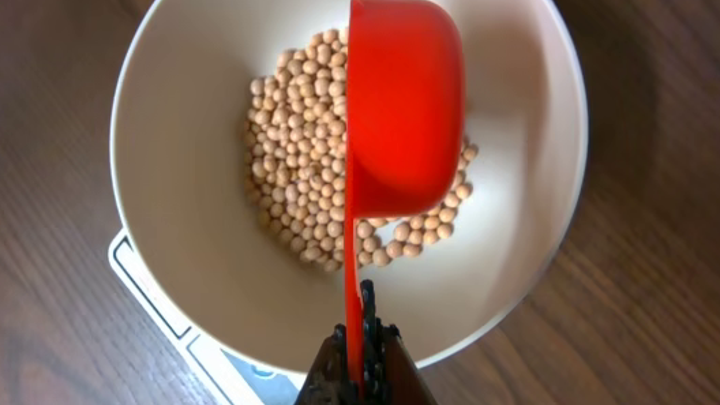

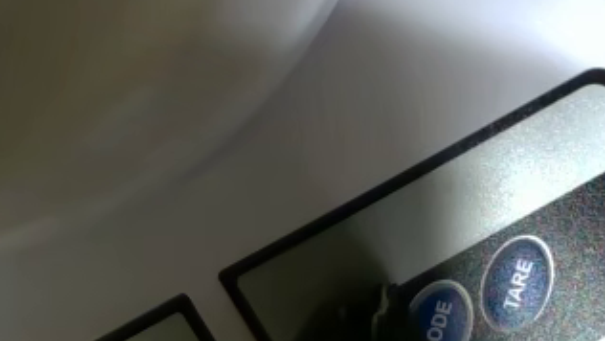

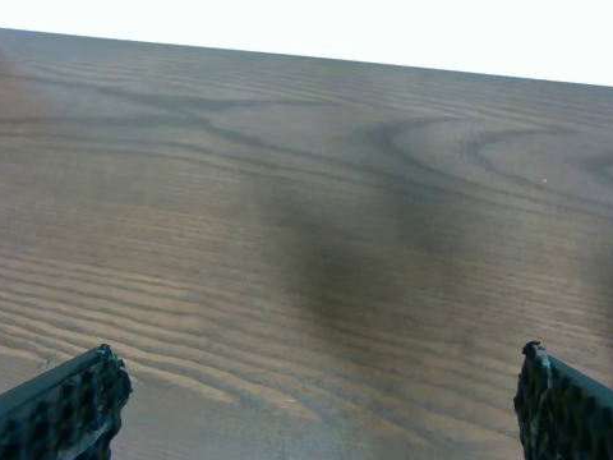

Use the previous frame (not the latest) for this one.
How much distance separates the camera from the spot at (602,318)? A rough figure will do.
95 mm
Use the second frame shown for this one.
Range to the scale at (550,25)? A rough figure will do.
90 mm
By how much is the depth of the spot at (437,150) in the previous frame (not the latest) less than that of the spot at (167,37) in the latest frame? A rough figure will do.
378 mm
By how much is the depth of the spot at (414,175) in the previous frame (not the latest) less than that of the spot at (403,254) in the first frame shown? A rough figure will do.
115 mm
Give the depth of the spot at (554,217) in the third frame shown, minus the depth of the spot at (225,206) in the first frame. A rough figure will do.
131 mm
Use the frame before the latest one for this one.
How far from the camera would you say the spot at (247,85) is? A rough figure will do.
94 mm
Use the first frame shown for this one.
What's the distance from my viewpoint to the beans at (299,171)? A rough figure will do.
214 mm
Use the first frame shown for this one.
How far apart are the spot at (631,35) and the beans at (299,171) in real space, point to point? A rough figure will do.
185 mm
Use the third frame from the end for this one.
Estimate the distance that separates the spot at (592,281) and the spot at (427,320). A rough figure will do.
118 mm
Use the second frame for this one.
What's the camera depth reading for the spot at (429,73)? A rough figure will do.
91 mm
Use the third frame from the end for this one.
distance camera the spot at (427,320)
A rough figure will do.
164 mm
